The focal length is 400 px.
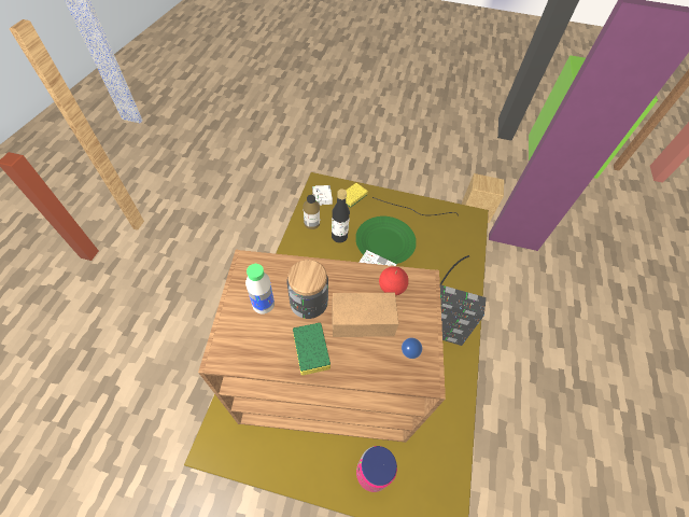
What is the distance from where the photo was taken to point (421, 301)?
85.7cm

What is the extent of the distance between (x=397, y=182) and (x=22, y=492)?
2621 millimetres

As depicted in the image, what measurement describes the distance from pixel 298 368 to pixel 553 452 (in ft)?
5.691

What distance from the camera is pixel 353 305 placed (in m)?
0.777

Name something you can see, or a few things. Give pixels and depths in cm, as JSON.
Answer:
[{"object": "jar", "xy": [308, 289], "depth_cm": 73.6}, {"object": "sponge", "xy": [311, 349], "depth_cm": 75.3}, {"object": "bottle", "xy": [340, 218], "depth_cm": 135.2}]

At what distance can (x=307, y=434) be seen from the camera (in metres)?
1.095

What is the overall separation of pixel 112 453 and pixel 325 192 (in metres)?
1.530

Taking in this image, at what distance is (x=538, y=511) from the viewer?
177.5 centimetres

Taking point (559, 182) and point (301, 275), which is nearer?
point (301, 275)

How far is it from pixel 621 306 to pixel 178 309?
8.458 ft

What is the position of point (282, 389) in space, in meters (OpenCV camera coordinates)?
(-0.135, 0.285, 0.877)

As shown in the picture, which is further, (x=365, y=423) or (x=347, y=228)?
(x=347, y=228)

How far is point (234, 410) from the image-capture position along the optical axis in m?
0.980

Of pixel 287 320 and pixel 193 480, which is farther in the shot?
pixel 193 480

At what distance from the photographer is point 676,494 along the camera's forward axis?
72.25 inches

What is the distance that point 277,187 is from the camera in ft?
9.196

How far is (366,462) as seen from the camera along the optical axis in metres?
0.936

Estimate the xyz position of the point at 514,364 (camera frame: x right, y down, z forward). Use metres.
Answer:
(0.908, 0.568, 2.152)
